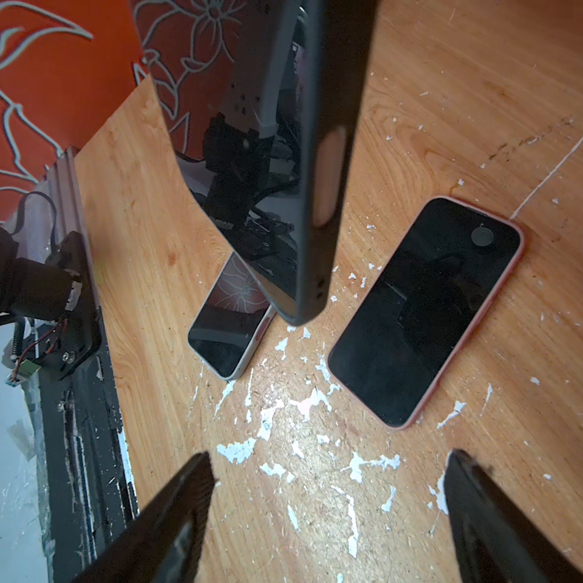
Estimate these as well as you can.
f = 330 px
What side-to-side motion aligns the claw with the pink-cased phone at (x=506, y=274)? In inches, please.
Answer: Maybe 4.5 inches to the right.
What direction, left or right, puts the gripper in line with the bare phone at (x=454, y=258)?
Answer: Pretty sure it's right.
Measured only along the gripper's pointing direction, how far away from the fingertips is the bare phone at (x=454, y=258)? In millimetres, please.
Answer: Approximately 145 millimetres.
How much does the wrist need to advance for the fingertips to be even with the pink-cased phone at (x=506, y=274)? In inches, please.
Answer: Roughly 4.9 inches.
